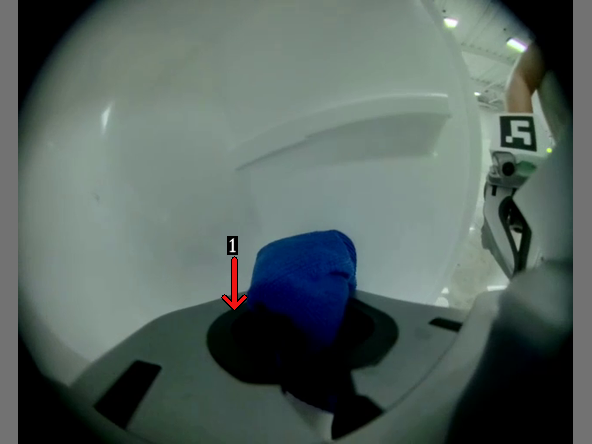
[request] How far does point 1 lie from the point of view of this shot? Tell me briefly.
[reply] Its depth is about 79 millimetres.
